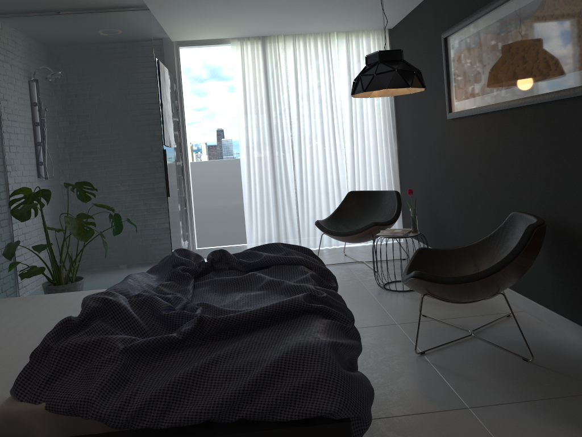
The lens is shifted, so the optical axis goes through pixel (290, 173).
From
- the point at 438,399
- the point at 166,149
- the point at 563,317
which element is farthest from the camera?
the point at 166,149

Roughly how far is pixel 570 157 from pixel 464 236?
1607 millimetres

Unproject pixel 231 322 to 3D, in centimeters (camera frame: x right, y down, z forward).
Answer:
(-22, 54, 183)

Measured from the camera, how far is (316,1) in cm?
450

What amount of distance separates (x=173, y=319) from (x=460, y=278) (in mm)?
1495

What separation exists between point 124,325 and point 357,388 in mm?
876

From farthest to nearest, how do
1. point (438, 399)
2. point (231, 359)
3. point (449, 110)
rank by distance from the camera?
1. point (449, 110)
2. point (438, 399)
3. point (231, 359)

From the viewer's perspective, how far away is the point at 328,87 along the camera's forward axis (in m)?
5.83

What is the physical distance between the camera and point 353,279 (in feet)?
14.5

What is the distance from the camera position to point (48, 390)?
5.25 ft

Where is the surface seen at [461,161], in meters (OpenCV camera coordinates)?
(1.40, -0.10, 4.12)

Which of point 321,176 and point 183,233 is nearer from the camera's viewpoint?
point 183,233

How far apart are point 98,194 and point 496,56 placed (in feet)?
11.5

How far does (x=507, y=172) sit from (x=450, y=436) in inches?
76.6

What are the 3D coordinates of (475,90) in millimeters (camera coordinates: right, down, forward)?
(1382, -625, 3761)

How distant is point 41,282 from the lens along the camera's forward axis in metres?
4.55

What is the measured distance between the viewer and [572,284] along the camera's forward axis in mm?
2782

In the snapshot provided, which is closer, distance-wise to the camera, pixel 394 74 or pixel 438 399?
pixel 438 399

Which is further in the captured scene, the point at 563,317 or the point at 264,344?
the point at 563,317

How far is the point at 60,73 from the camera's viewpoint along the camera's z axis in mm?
4491

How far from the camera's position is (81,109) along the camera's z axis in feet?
14.8

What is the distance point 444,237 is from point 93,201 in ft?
10.6

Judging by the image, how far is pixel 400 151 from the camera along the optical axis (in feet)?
19.1
